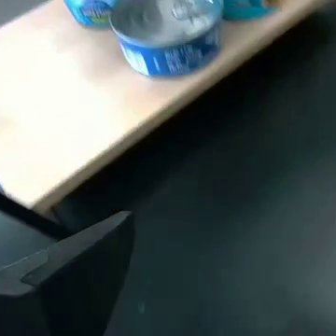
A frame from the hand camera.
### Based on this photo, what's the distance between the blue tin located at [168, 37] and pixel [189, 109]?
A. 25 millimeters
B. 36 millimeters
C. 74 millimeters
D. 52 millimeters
C

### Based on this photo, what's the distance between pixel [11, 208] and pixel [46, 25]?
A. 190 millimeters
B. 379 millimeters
A

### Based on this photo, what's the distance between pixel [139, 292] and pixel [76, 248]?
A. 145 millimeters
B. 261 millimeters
A

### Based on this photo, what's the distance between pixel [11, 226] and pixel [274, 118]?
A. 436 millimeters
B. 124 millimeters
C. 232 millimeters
C

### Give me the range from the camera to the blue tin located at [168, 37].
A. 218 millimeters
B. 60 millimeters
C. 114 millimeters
A

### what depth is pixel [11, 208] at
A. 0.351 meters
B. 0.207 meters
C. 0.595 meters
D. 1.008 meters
B

